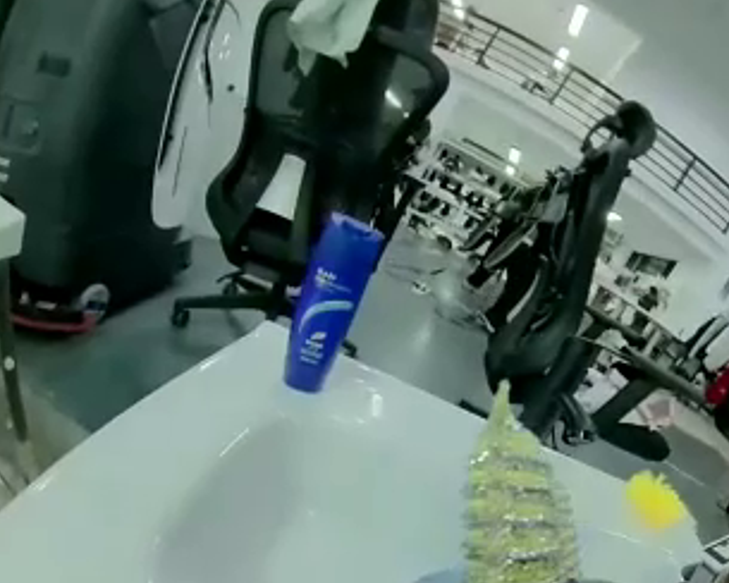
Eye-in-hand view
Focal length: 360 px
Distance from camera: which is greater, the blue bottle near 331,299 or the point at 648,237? The point at 648,237.
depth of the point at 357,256 About 1.2 ft.
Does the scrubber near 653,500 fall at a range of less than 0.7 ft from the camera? No.
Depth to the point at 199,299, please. About 4.4 ft.
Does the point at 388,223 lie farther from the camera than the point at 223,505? Yes.
